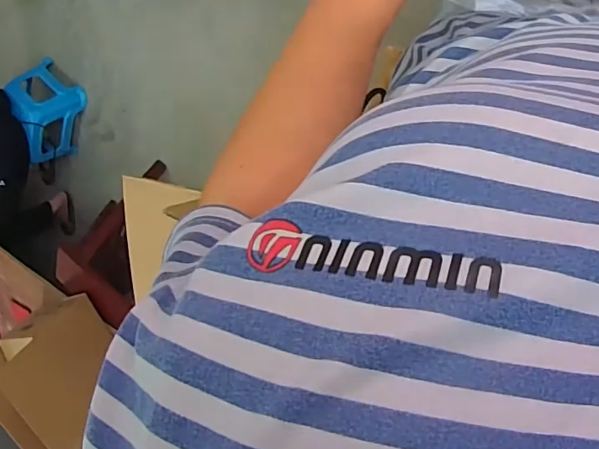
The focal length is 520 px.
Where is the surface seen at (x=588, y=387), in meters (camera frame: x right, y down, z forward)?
(0.073, 0.047, 0.119)

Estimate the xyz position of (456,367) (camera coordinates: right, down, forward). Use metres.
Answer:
(0.039, 0.039, 0.131)

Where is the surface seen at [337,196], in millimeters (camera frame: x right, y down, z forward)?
(12, -9, 166)

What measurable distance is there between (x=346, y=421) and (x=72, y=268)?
1456 mm

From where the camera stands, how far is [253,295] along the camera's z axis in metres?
0.157

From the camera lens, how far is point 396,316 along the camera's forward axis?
0.135 m

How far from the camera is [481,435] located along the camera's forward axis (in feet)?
0.389

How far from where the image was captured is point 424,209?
6.13 inches

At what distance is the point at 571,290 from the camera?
13.2 cm

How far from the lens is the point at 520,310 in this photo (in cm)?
13.2

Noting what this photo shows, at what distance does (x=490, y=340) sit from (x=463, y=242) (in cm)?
3.0

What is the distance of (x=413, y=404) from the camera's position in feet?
0.414

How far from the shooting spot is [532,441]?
0.114 metres

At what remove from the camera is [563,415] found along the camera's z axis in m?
0.116
